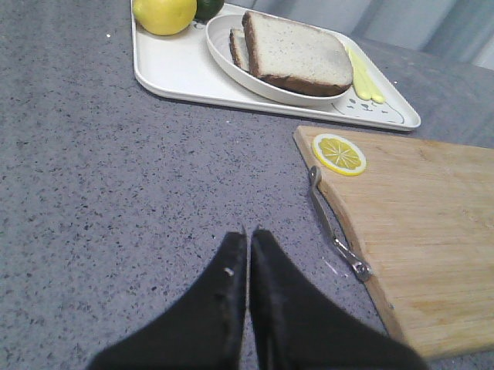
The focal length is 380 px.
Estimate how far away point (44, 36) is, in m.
0.396
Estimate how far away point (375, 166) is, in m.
0.388
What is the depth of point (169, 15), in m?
0.441
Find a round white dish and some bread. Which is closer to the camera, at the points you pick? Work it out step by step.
Round white dish: pixel (218, 27), depth ≈ 50.9 cm
Bread: pixel (297, 57), depth ≈ 44.8 cm
Comparison: 44.8 < 50.9
Answer: bread
